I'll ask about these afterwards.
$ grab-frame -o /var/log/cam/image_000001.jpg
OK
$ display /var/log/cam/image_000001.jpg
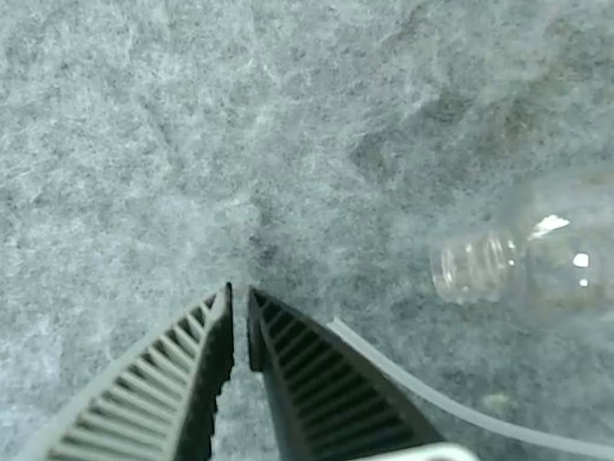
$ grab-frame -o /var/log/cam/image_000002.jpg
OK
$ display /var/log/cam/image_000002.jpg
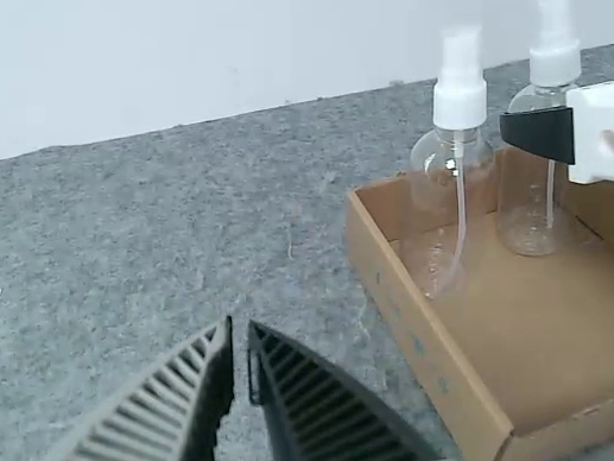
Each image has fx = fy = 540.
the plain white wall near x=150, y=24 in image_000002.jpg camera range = 36.2 centimeters
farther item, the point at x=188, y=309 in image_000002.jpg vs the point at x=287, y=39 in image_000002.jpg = the point at x=287, y=39 in image_000002.jpg
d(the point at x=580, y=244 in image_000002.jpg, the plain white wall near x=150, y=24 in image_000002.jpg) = 29.9 centimeters
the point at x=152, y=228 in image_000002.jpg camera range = 30.5 centimeters
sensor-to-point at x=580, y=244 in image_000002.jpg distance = 30.3 centimeters
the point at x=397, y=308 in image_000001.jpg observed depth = 16.5 centimeters
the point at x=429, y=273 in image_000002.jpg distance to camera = 28.6 centimeters
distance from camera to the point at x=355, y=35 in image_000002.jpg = 39.5 centimeters
